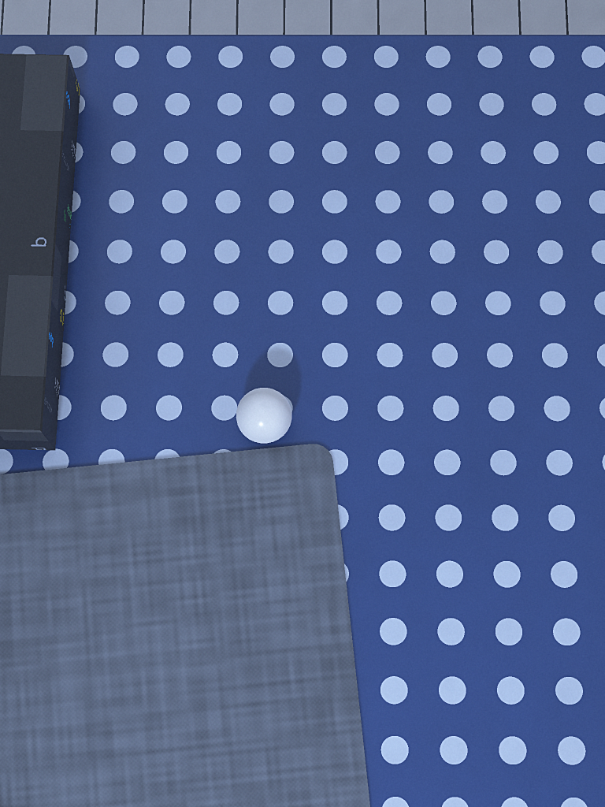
Prompt: Please report the distance between the lens and the ball at <264, 415>.
Response: 645 mm

Prompt: How far does the camera sit from pixel <366, 334>?
Response: 680 mm

Prompt: depth of pixel <51, 427>
Response: 655 mm

Prompt: Can you tell how far pixel <19, 310> is from the camera?
Response: 646 mm

